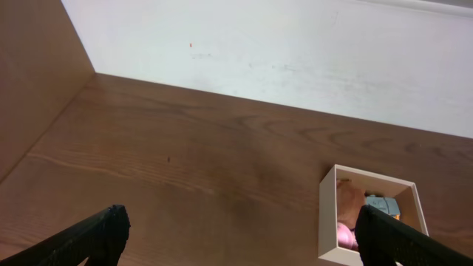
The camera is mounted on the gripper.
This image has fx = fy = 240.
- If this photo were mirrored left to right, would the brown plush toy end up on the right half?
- no
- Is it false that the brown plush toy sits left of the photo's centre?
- yes
